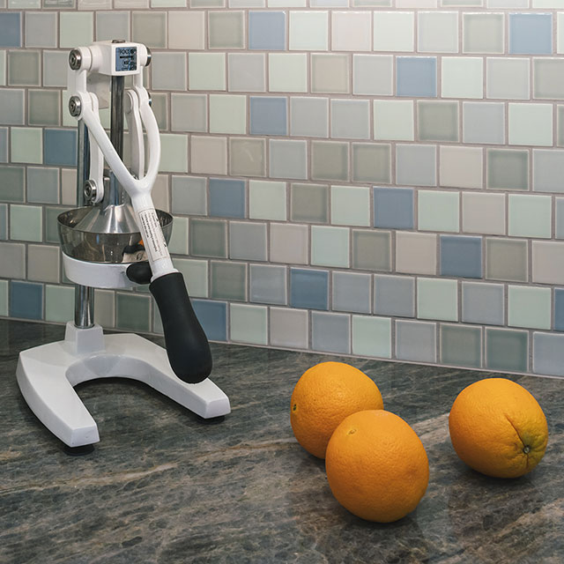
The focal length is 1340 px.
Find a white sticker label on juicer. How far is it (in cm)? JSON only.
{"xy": [152, 235], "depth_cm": 122.1}
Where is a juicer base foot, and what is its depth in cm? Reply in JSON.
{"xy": [102, 362], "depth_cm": 139.5}
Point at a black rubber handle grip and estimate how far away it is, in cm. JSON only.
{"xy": [181, 329], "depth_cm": 117.6}
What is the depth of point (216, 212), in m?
1.493
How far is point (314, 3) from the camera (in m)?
1.414
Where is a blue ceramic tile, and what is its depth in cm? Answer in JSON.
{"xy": [530, 33], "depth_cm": 135.0}
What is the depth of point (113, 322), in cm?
156.1
